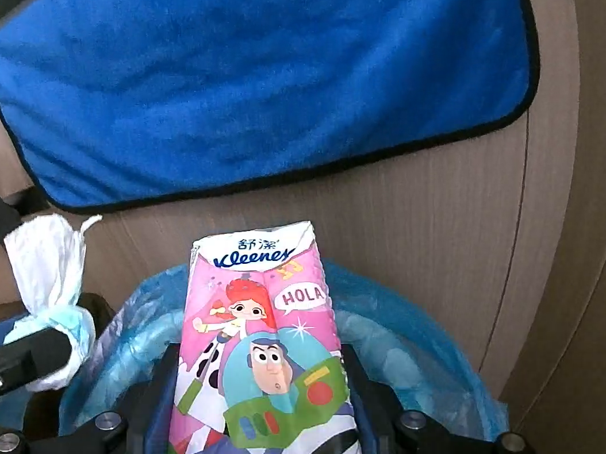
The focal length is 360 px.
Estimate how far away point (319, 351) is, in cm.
10.1
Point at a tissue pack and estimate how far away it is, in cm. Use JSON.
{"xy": [263, 365], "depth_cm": 9.8}
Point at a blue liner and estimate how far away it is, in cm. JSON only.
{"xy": [452, 349], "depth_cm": 16.7}
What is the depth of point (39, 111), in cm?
19.3
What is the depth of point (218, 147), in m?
0.202
